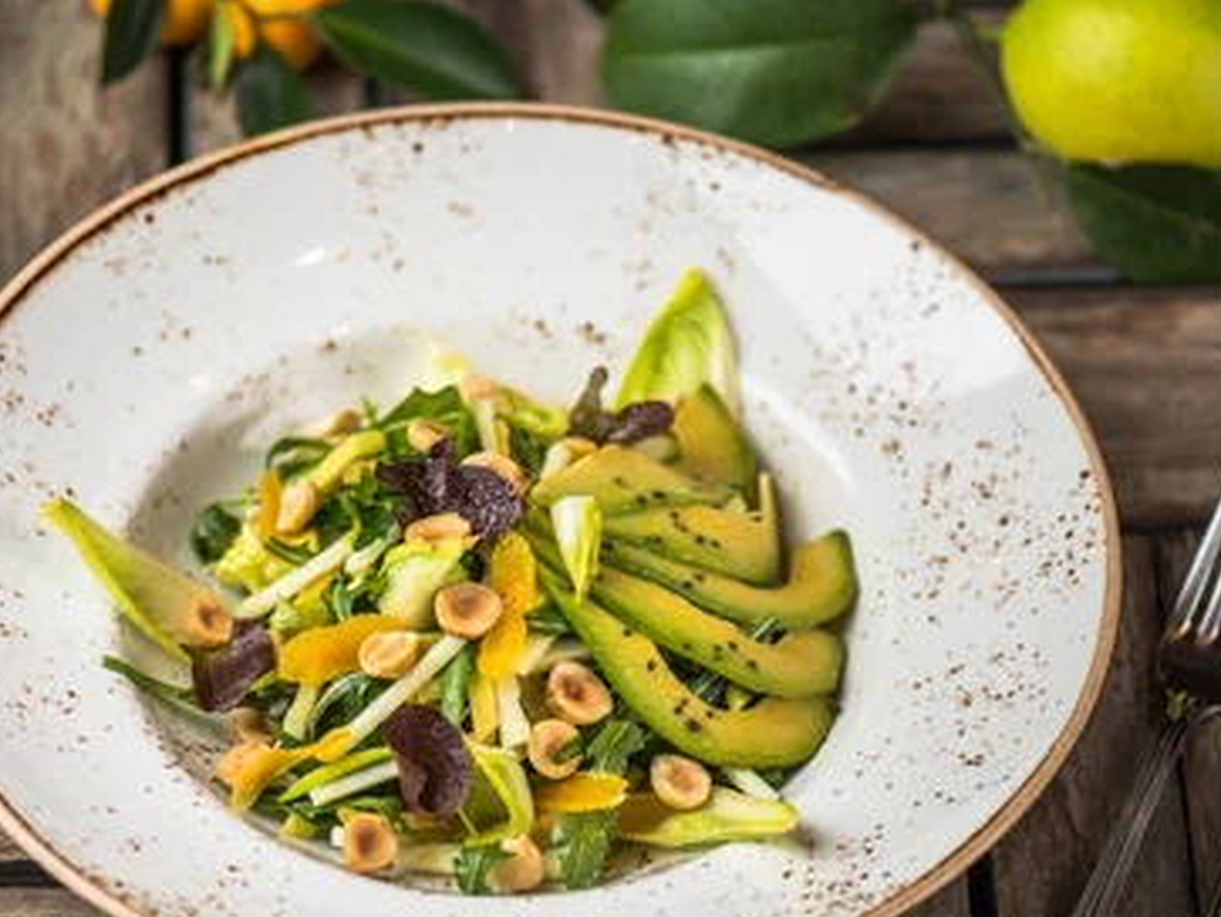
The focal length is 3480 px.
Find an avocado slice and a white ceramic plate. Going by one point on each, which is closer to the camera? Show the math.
Avocado slice: pixel (683, 706), depth ~ 76.7 cm
White ceramic plate: pixel (527, 308), depth ~ 85.0 cm
Depths: 76.7 < 85.0
Closer: avocado slice
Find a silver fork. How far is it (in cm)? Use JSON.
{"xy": [1195, 696], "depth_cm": 82.5}
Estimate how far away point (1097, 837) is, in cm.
81.3
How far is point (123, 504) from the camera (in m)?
0.815
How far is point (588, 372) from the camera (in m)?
0.853
